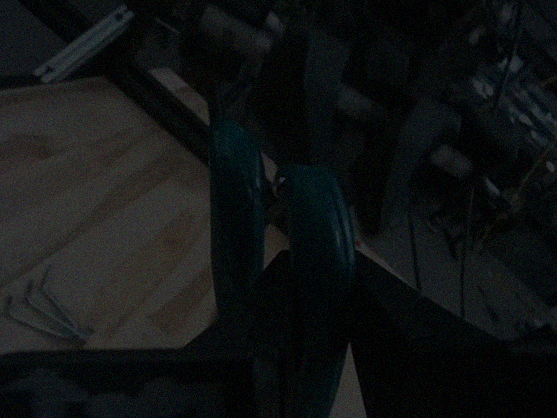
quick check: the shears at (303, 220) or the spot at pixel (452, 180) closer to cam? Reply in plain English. The shears at (303, 220), by the look of it.
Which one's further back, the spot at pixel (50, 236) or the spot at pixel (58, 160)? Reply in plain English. I think the spot at pixel (58, 160).
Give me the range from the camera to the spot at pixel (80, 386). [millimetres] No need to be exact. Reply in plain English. That's 34 mm.
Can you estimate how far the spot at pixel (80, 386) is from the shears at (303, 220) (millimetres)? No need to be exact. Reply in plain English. approx 54 mm
